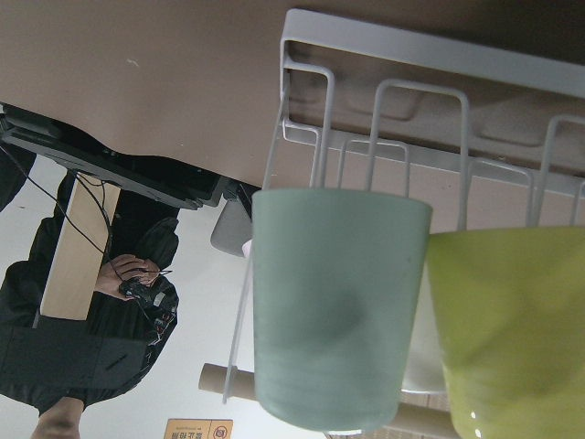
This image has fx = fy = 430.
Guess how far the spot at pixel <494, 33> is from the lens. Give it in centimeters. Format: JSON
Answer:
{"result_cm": 17.5}
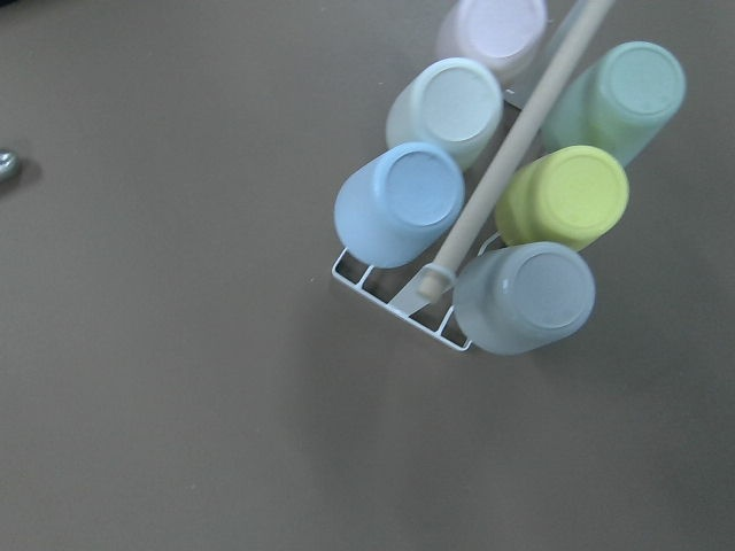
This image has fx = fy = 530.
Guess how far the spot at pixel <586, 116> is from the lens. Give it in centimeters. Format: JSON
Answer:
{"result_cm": 35.5}
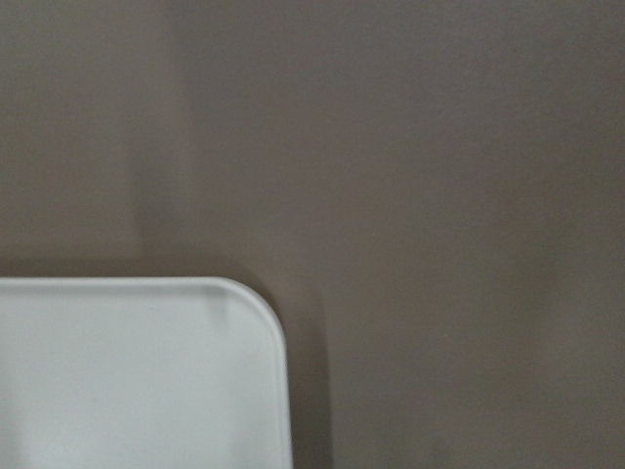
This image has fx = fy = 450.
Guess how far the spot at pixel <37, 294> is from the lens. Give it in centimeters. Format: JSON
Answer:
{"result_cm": 24.3}
